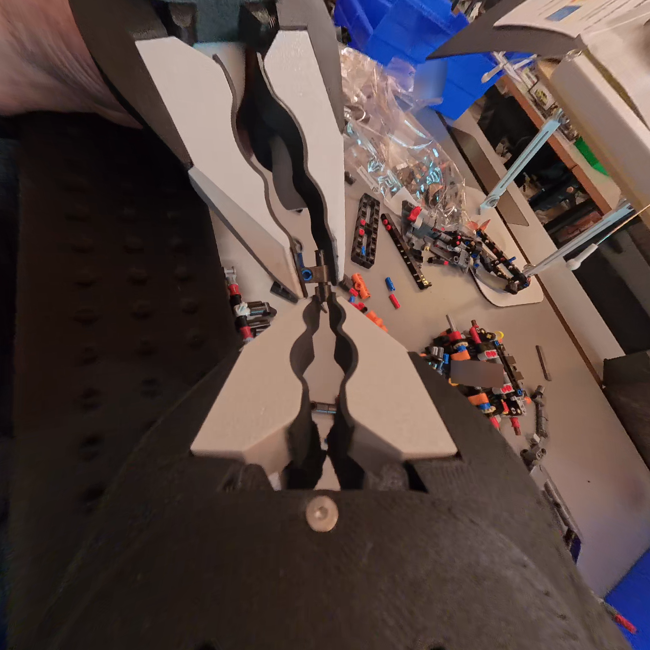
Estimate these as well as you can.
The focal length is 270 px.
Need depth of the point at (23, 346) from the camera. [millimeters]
Approximately 125 mm.
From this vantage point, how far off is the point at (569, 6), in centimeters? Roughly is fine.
Approximately 34 cm.
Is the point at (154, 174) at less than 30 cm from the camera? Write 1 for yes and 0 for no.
1
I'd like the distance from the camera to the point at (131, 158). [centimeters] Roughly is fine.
Approximately 19 cm.
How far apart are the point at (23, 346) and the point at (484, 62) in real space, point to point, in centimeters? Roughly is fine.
Approximately 74 cm.
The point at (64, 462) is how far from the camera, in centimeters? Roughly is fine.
Approximately 12 cm.
